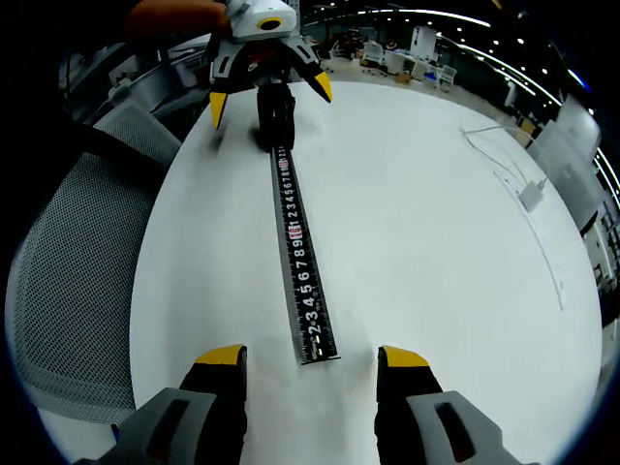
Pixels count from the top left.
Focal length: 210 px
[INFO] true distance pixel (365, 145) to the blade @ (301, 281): 214 millimetres
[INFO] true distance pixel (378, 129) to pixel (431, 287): 261 millimetres
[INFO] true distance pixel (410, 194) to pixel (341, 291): 141 millimetres
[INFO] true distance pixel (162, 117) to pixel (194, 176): 1084 millimetres
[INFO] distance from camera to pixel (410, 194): 212 millimetres
